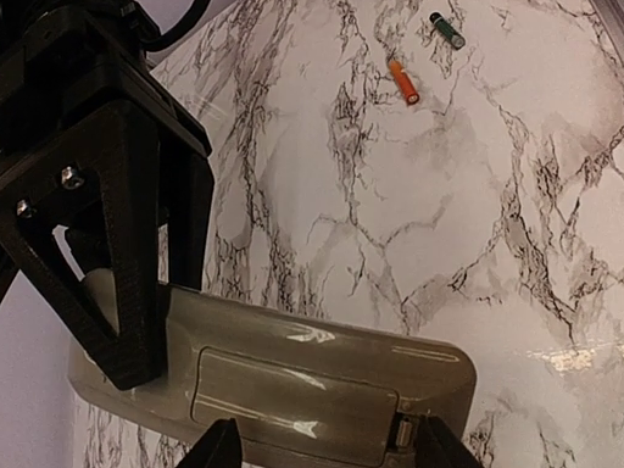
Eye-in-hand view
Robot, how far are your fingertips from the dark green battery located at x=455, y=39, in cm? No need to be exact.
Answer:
28
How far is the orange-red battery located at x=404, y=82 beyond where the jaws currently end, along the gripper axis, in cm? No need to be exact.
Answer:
24
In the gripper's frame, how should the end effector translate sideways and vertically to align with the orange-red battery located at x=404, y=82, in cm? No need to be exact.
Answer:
6 right, 7 up
